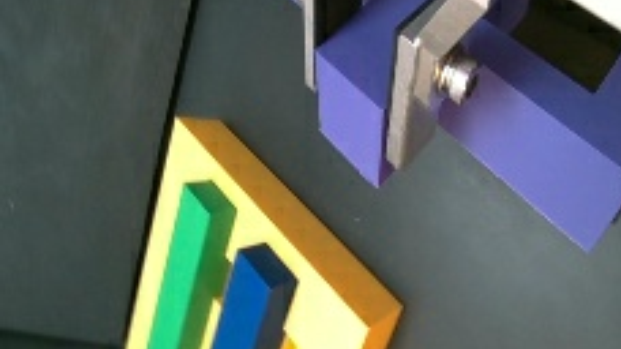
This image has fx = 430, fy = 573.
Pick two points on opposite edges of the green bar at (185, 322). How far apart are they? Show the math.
Actual size ~ 4.2 cm
Edge pixels: (155, 315), (203, 326)
Size in the image = sqrt((203 - 155)**2 + (326 - 315)**2) = 49 px
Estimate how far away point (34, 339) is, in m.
0.525
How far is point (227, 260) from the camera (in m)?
0.356
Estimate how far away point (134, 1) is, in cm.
42.3
